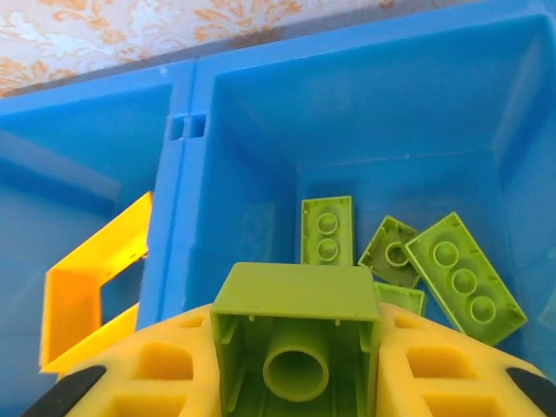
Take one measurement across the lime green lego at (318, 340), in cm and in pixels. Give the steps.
Physical size ≈ 3.1 cm
Endpoints: (214, 340), (379, 340)
Apparent size = 379 − 214 = 165 px
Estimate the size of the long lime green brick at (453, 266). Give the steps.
Physical size ≈ 6.3 cm
Endpoints: (427, 228), (502, 338)
Apparent size = √((502 − 427)² + (338 − 228)²) = 133 px
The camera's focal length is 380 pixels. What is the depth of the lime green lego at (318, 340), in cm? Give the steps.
Distance = focal length × physical size / apparent size = 380 × 3.1 / 165 = 7.1 cm
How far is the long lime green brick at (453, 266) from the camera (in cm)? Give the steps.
Distance = focal length × physical size / apparent size = 380 × 6.3 / 133 = 18.0 cm
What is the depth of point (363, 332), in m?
0.073
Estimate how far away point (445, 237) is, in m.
0.187
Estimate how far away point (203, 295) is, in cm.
14.8
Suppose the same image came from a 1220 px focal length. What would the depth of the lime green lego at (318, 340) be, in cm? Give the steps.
Distance = focal length × physical size / apparent size = 1220 × 3.1 / 165 = 22.9 cm
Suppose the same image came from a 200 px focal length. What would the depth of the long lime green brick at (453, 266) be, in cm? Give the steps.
Distance = focal length × physical size / apparent size = 200 × 6.3 / 133 = 9.5 cm
